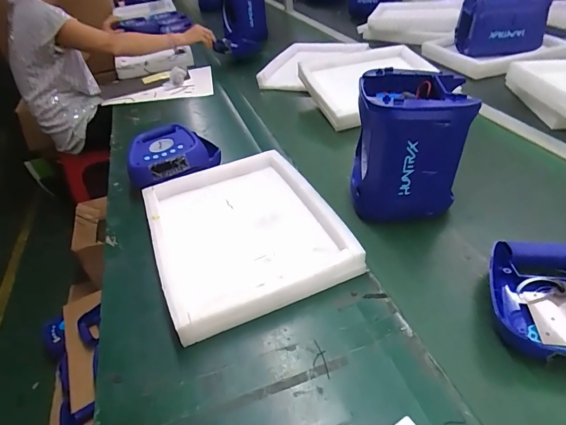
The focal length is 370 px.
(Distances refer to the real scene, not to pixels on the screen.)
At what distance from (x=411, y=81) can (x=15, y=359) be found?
1569mm

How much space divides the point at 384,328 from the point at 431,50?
1171mm

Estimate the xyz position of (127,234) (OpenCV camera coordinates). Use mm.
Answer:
(-290, 40, 696)

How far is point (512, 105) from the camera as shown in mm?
1078

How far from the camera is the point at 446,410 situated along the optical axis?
0.411 meters

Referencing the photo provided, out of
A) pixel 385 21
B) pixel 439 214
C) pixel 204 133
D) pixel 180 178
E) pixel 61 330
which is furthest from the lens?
pixel 385 21

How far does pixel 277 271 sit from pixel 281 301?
0.146 ft

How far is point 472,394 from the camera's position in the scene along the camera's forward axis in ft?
1.566

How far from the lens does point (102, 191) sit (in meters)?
1.596

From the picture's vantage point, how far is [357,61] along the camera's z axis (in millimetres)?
1210

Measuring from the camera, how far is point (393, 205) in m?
0.636

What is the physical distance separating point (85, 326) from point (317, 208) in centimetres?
102.9

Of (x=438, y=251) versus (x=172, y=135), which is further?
(x=172, y=135)

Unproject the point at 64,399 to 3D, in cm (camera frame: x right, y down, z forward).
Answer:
(-71.8, 61.3, 122.2)

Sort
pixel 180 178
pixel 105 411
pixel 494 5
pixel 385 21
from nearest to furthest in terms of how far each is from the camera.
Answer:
pixel 105 411 < pixel 180 178 < pixel 494 5 < pixel 385 21

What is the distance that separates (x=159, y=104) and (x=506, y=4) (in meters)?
1.122

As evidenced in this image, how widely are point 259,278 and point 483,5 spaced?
1.186 m

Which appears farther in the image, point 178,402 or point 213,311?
point 213,311

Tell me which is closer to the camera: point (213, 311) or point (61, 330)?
point (213, 311)

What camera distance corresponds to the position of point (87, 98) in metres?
1.488

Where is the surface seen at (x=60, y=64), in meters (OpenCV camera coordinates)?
(-0.820, -0.547, 1.376)

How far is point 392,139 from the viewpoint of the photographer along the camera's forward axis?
54.6cm

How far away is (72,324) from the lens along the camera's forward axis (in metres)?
1.300
